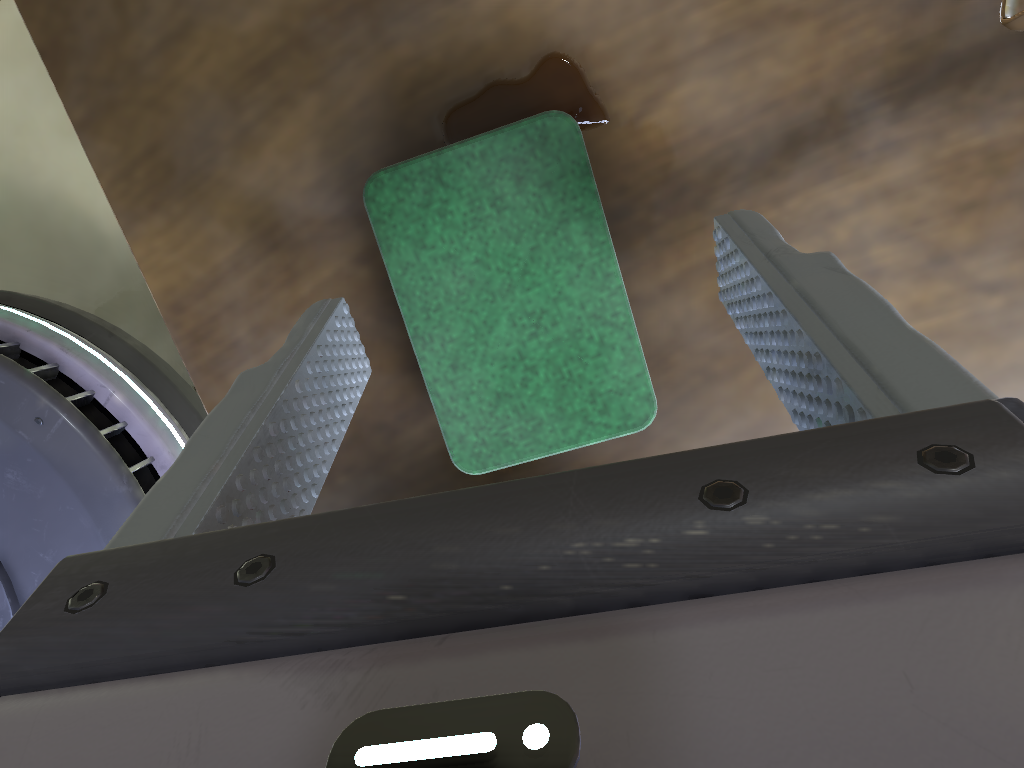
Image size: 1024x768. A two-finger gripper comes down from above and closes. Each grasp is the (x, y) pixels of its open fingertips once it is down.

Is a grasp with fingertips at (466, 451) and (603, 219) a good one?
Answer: No

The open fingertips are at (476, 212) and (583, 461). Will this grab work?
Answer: No

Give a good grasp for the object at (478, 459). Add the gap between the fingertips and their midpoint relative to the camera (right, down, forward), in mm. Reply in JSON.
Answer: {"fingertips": [[392, 334], [651, 255]], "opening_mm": 88, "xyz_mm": [2, -28, 221]}

